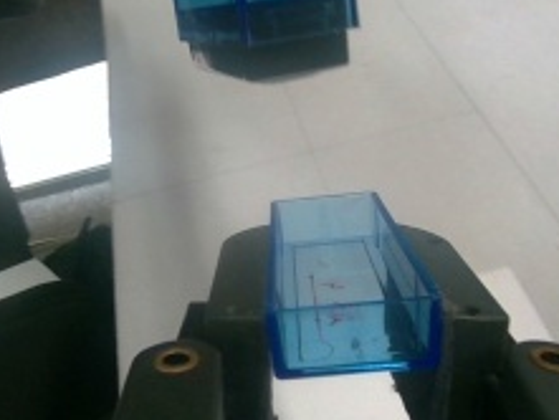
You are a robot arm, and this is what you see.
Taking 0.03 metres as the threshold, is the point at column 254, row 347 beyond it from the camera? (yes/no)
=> yes
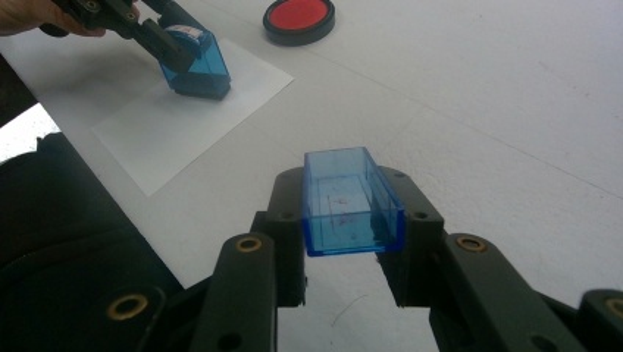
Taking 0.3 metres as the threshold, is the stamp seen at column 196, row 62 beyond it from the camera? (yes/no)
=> no
